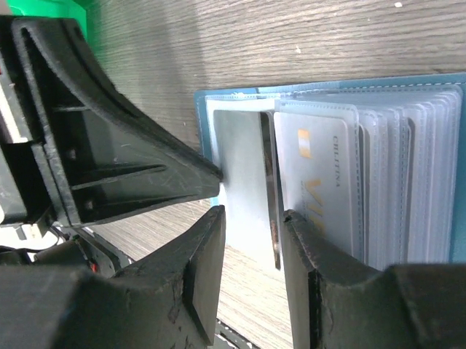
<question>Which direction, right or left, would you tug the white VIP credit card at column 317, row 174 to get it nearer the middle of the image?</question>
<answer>left</answer>
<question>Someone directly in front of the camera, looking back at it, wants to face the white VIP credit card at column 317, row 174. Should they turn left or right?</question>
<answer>left</answer>
